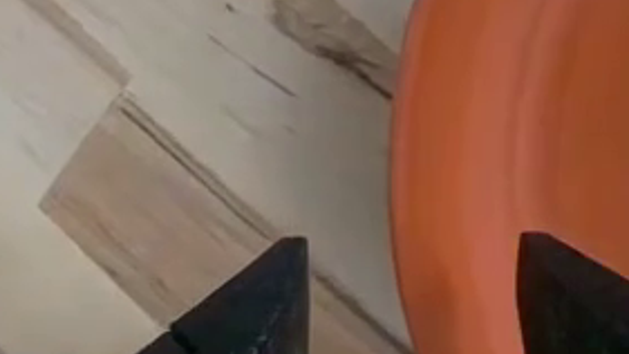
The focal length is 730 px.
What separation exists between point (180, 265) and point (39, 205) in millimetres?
39

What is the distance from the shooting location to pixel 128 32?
6.32 inches

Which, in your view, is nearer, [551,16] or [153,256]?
[551,16]

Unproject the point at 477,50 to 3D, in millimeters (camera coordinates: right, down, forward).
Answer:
(28, -22, 123)

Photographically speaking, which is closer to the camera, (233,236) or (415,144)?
(415,144)

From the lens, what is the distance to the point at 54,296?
18.6 cm

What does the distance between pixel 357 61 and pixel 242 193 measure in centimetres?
4.0

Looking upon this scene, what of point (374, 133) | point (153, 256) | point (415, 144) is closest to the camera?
point (415, 144)

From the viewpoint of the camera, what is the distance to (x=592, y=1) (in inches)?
4.90

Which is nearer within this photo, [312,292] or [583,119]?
[583,119]

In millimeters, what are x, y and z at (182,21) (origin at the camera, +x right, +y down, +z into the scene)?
(-28, -33, 156)

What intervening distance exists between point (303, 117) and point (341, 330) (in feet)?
0.159

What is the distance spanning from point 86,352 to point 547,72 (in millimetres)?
132

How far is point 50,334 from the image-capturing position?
0.624ft

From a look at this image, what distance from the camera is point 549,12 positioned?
4.93 inches

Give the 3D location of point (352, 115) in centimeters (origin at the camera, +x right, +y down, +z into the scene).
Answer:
(0.8, -1.3, 14.9)

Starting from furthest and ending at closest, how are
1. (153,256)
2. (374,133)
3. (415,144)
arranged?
1. (153,256)
2. (374,133)
3. (415,144)

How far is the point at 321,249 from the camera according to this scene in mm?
160

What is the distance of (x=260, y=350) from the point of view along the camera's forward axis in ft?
0.231

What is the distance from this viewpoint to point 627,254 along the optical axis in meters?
0.136

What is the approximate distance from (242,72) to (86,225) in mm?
57

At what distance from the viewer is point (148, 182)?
169 millimetres
